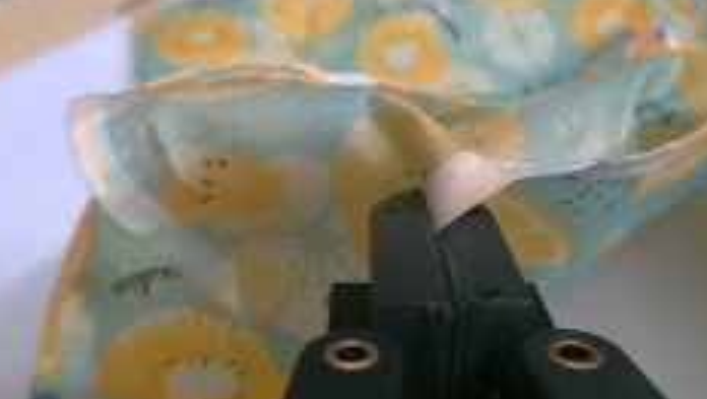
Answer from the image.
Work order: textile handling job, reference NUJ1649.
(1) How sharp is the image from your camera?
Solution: Rather soft and blurry.
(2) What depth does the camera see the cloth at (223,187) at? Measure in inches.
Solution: ~6.2 in.
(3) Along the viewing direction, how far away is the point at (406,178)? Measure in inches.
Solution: ~5.4 in.
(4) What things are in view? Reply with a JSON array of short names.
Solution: ["patterned fabric", "black gripper jaws", "white surface"]
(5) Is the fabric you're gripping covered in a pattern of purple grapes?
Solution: No, yellow-orange fruit slices.
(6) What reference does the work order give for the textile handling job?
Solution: The work order gives the reference NUJ1649.
